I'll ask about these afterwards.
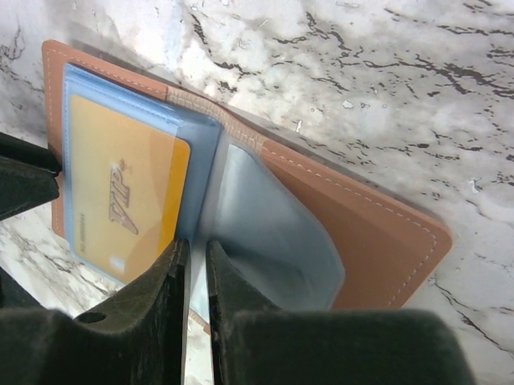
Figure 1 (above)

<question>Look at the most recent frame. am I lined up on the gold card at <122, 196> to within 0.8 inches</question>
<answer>No.</answer>
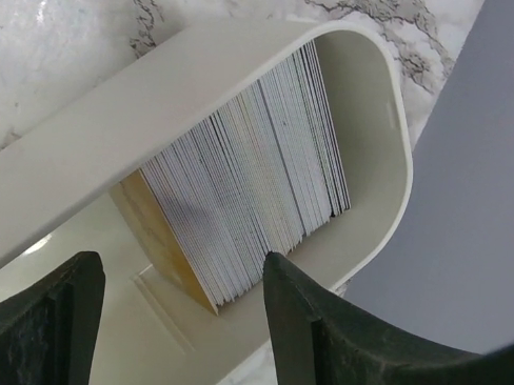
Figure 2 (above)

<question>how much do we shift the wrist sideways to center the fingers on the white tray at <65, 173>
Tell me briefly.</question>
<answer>Roughly 1.4 inches left.</answer>
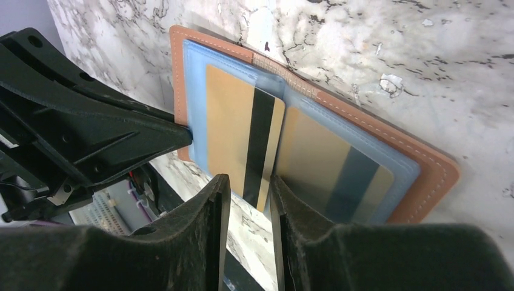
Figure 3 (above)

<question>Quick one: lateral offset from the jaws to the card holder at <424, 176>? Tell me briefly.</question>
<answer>Best guess: 2.5 inches right.</answer>
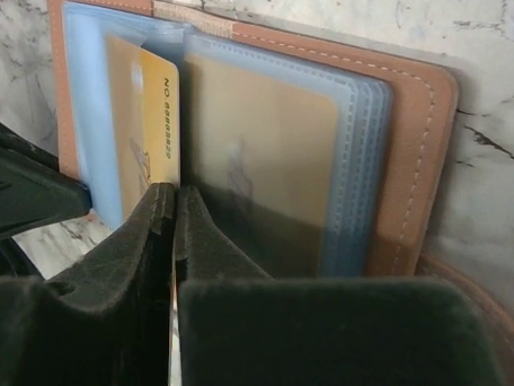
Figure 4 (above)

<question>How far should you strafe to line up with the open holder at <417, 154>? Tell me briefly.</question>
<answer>2.0 inches right to line up with the open holder at <417, 154>.</answer>
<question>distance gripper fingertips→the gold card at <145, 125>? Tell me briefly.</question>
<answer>roughly 1.1 inches</answer>
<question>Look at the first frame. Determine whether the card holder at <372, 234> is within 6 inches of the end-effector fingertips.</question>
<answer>Yes.</answer>
